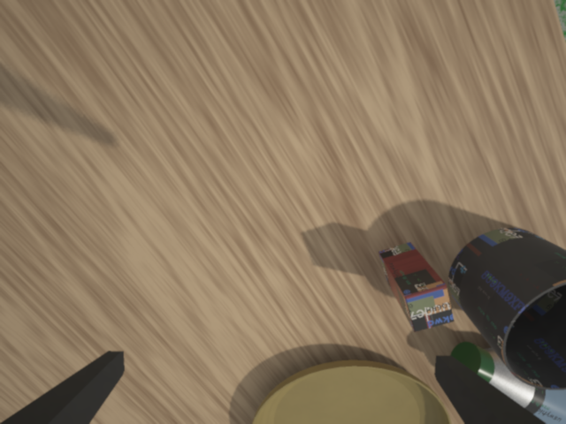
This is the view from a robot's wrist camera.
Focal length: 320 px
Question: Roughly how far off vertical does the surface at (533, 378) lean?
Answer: about 1 degree

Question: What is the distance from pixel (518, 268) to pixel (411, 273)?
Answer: about 6.2 cm

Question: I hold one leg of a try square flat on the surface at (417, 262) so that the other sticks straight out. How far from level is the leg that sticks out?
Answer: about 0 degrees

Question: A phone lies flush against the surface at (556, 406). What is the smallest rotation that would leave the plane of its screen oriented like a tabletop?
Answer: about 25 degrees

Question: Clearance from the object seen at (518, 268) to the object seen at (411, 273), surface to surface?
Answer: about 2.3 cm

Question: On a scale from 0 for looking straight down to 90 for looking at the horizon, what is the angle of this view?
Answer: about 20 degrees

